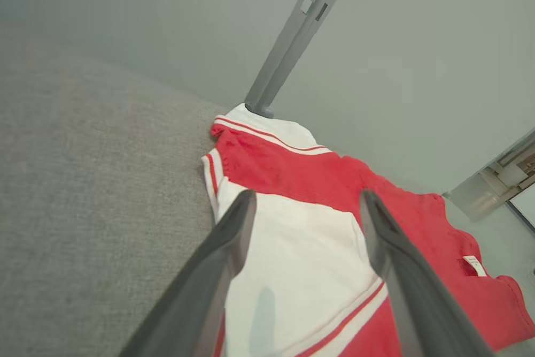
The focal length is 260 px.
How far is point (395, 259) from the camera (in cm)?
7.4
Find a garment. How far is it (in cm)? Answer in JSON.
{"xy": [312, 332], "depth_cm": 15.0}
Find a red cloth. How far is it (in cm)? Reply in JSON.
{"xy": [324, 178], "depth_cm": 28.6}
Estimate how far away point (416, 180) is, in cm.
105.2
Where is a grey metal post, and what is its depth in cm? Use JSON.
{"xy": [307, 16], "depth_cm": 52.5}
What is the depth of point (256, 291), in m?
0.151
